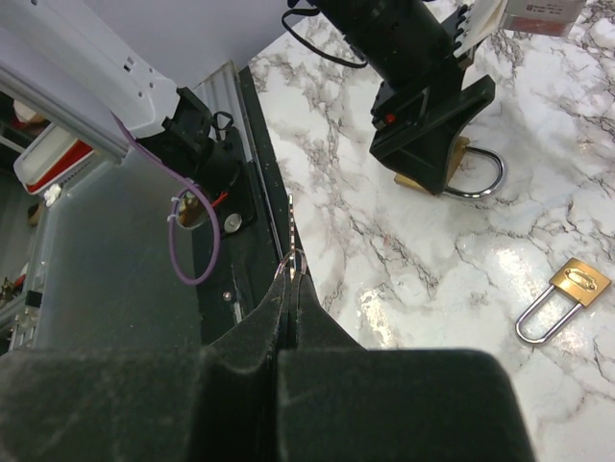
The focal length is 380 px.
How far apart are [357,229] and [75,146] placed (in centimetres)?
182.4

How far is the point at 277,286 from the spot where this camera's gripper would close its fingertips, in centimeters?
2.1

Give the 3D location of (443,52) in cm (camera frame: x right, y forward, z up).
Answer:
(9.6, 26.9, 13.0)

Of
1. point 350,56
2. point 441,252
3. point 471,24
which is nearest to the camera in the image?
point 471,24

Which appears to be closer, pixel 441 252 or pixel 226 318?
pixel 441 252

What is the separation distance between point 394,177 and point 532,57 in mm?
187

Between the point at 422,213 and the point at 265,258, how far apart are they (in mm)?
194

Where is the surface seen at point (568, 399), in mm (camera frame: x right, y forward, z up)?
(180, 260, -116)

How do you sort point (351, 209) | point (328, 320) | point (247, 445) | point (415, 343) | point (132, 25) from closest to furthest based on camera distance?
point (247, 445) → point (328, 320) → point (415, 343) → point (351, 209) → point (132, 25)

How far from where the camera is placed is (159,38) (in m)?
0.66

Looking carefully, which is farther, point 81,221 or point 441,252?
point 81,221

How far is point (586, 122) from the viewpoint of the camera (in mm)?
332

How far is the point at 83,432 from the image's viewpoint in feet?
0.10

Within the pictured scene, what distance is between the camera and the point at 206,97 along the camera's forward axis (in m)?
0.71

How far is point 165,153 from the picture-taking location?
455mm

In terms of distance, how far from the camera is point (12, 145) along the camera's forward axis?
2086mm

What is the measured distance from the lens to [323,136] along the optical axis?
50.0 centimetres

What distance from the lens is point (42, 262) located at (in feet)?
2.54

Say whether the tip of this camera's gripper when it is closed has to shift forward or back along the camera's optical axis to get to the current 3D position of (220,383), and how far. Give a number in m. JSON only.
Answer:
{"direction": "back", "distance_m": 0.107}

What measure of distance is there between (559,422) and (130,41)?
0.78 meters

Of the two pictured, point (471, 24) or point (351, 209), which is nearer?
point (471, 24)

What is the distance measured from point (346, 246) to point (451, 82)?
195mm

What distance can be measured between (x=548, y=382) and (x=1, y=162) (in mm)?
2963

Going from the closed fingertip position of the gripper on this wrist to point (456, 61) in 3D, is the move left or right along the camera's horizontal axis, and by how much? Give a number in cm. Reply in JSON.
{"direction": "right", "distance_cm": 10.8}

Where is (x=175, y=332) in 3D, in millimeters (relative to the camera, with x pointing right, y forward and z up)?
(-174, 486, -128)

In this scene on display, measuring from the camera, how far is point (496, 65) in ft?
1.33

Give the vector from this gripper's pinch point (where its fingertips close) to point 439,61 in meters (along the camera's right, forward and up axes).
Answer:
(0.099, 0.118, 0.142)
